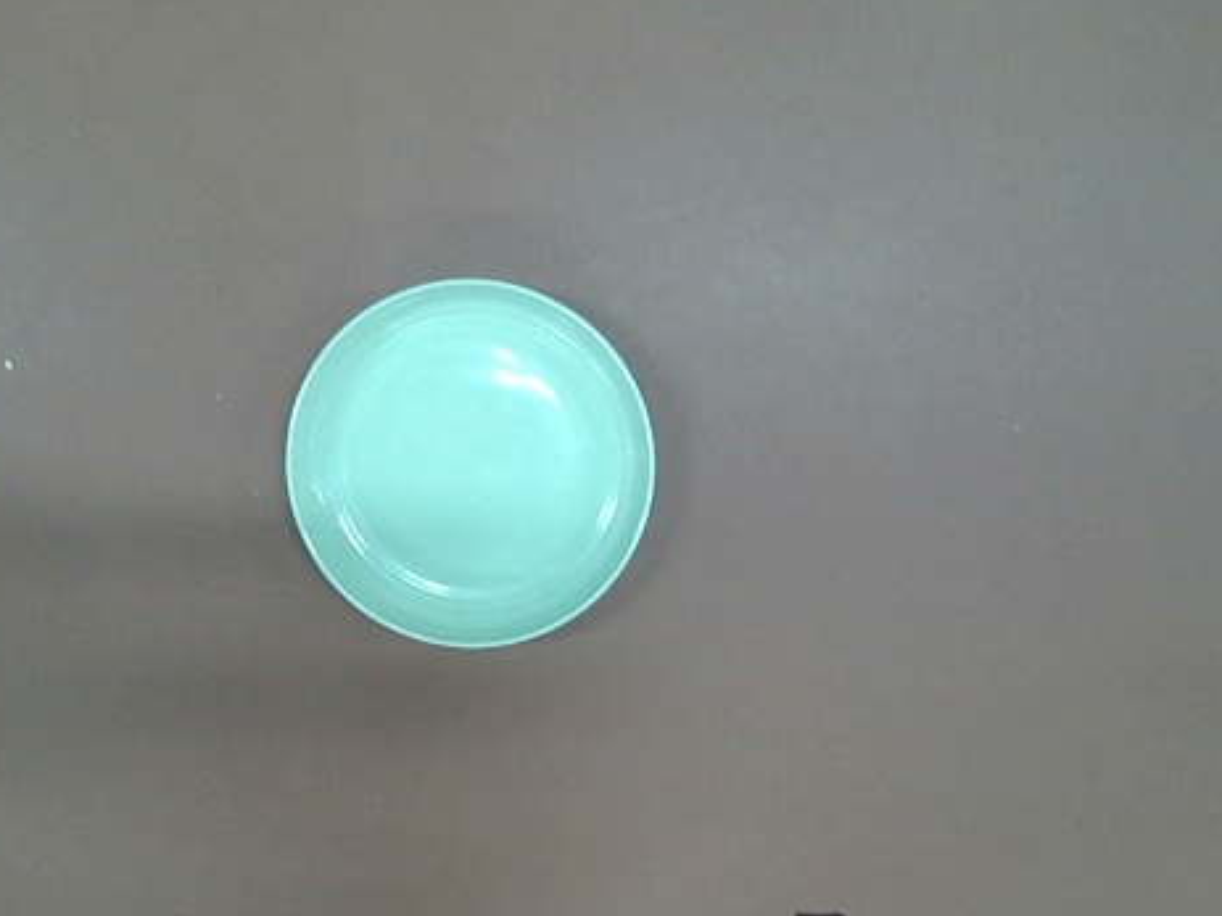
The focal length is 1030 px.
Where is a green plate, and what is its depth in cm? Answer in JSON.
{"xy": [468, 455], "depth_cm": 56.7}
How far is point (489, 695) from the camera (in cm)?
59.5
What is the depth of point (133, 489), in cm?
57.8
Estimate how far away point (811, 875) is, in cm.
61.1
